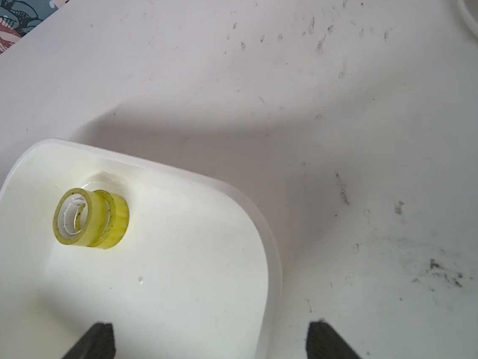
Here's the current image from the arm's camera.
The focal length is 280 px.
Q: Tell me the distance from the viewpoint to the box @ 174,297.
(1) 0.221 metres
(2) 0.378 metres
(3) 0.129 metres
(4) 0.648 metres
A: 1
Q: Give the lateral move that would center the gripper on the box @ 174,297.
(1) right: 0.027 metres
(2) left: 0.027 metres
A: 2
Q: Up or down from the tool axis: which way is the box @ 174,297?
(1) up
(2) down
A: 2
